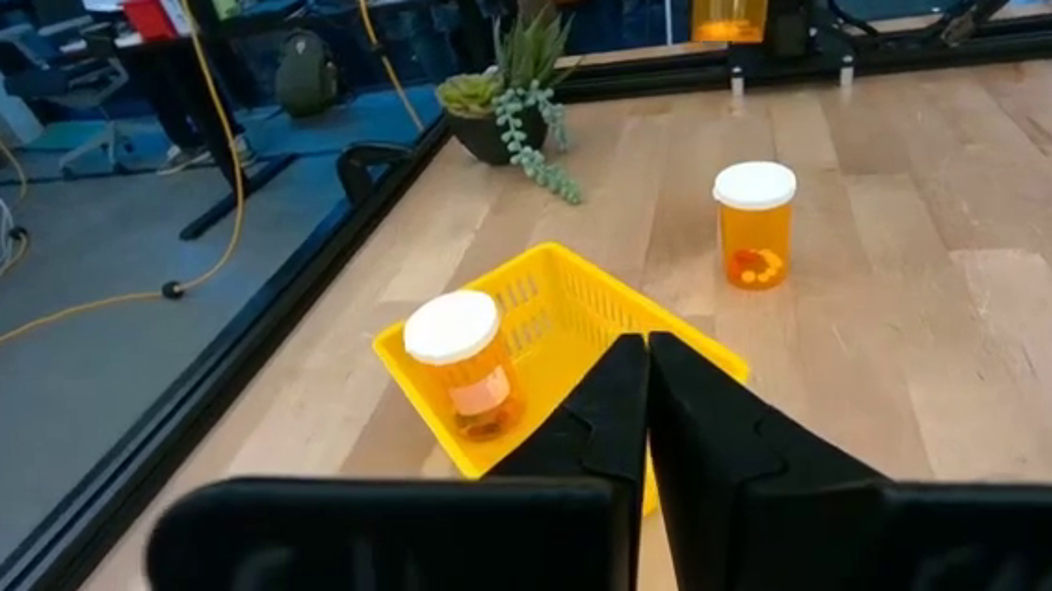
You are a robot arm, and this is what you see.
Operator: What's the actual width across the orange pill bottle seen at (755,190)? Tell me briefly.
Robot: Just about 1.6 in.
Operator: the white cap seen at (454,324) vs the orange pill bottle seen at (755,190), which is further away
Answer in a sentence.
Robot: The orange pill bottle is the farther one.
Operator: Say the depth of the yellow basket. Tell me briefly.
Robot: 13.7 in or so.
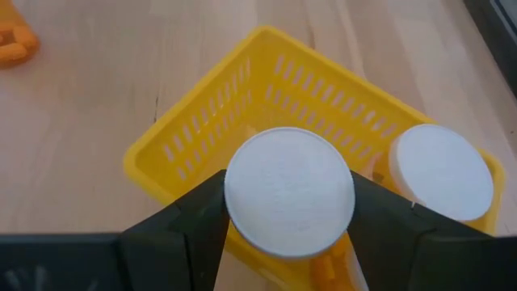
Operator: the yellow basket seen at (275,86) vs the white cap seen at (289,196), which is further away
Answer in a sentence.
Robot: The yellow basket is the farther one.
